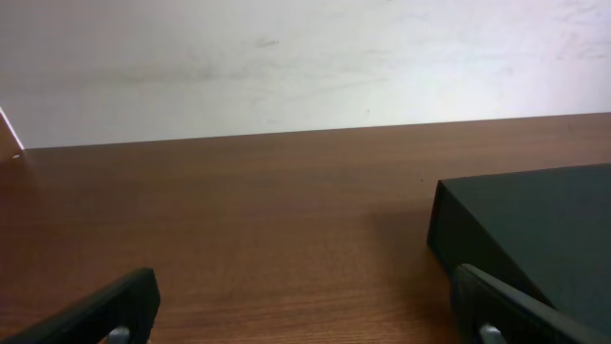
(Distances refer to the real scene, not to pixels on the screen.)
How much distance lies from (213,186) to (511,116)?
602mm

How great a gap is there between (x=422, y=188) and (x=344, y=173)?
0.117 metres

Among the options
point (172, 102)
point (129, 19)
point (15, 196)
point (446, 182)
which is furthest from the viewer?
point (172, 102)

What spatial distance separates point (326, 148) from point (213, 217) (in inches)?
9.52

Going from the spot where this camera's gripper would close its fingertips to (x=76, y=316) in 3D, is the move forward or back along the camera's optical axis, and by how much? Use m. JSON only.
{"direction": "back", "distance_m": 0.032}

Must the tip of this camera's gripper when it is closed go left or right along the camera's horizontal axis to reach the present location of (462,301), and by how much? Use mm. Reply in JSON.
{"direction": "right", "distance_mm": 46}

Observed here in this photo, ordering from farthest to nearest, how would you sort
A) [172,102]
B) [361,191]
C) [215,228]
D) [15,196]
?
1. [172,102]
2. [15,196]
3. [361,191]
4. [215,228]

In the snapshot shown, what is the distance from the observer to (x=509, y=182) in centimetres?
29.2

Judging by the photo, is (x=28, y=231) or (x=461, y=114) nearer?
(x=28, y=231)

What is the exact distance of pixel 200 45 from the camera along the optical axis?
54.3 cm

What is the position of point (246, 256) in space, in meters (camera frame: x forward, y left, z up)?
(0.340, 0.066, -0.092)

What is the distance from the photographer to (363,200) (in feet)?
1.376

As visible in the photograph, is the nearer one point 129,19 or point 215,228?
point 215,228

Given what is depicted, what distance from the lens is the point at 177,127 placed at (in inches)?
24.34

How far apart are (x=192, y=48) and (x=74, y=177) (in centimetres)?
29.5

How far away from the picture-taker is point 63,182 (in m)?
0.498

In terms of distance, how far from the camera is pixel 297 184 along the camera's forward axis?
1.512ft

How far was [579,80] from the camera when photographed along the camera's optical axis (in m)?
0.601

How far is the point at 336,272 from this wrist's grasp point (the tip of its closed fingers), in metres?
0.232

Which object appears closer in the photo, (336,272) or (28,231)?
(336,272)

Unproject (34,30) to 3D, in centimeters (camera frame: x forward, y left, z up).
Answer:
(52.3, 46.3, 24.3)

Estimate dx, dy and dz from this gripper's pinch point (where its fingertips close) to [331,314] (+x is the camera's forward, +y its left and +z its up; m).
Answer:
(0.180, -0.023, -0.093)

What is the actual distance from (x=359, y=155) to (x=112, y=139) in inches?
19.55

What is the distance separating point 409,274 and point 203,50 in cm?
48.9

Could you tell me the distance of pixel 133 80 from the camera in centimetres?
56.9

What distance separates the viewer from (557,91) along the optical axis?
609mm

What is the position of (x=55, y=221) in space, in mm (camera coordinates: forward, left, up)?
(411, 336, -65)
